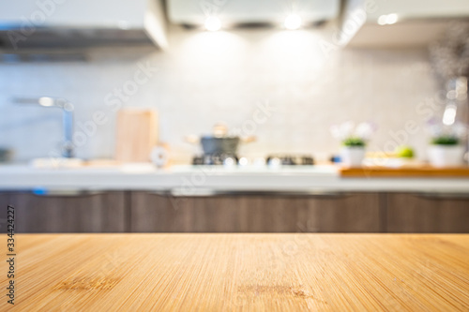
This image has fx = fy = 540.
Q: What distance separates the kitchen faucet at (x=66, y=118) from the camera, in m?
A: About 2.395 metres.
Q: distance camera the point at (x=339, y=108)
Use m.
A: About 2.359 metres.
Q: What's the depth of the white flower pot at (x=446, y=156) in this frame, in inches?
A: About 78.4 inches.
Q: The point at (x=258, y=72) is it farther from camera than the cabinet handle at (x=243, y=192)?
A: Yes.
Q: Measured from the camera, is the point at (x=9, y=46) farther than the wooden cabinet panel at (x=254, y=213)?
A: Yes.
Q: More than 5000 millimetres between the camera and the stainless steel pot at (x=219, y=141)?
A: No.
